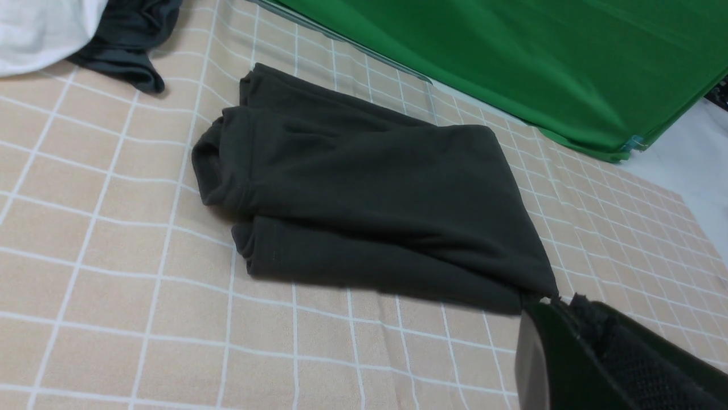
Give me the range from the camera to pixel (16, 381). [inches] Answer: 10.4 inches or so.
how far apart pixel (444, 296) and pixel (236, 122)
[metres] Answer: approx 0.232 metres
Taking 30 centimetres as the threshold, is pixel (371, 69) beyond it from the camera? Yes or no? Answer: yes
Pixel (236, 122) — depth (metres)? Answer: It's about 0.418 metres away.
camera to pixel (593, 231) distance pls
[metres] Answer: 0.673 metres, roughly.
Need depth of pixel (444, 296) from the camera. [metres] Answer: Around 0.456 metres.
